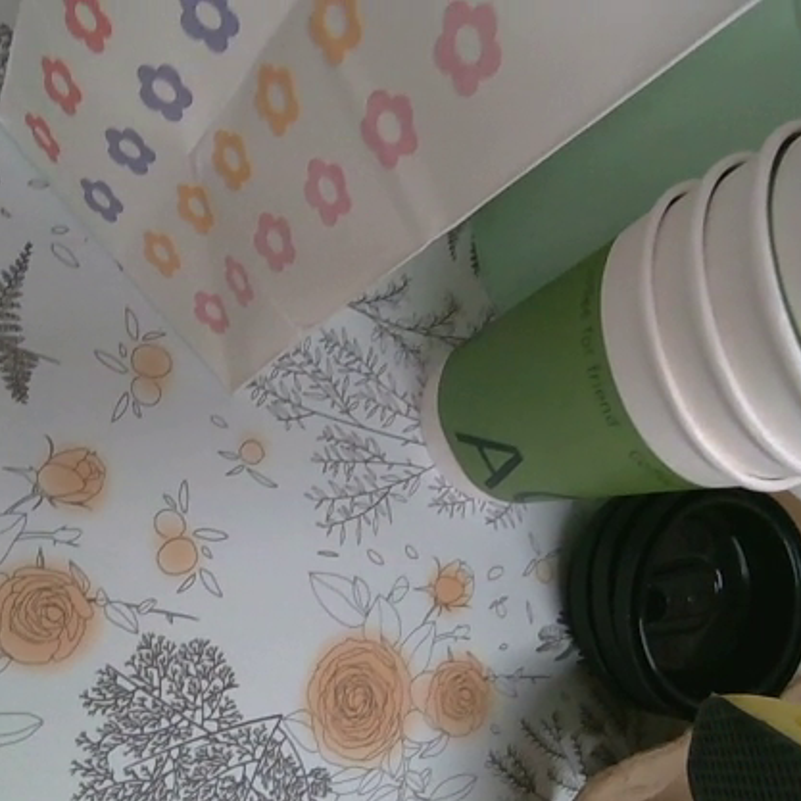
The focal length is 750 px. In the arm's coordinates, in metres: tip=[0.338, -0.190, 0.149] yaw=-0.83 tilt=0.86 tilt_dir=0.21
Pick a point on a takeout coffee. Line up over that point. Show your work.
Takeout coffee: at (544, 398)
Spot straight below the gripper: (75, 696)
Error right in the picture ≈ 0.120 m
Error up in the picture ≈ 0.085 m
Picture right, in the arm's axes = (cos(yaw), sin(yaw)) = (cos(-0.83), sin(-0.83)) = (0.675, -0.738)
Picture up, in the arm's axes = (-sin(yaw), cos(yaw)) = (0.738, 0.675)
Move = error right * picture right + error up * picture up = 0.120 * (0.675, -0.738) + 0.085 * (0.738, 0.675) = (0.144, -0.031) m
Target = tip + move = (0.338, -0.190) + (0.144, -0.031) = (0.482, -0.221) m
Length of the move = sqrt(0.144^2 + (-0.031)^2) = 0.147 m
Already lined up (within 0.02 m)? 0.147 >= 0.02, so no
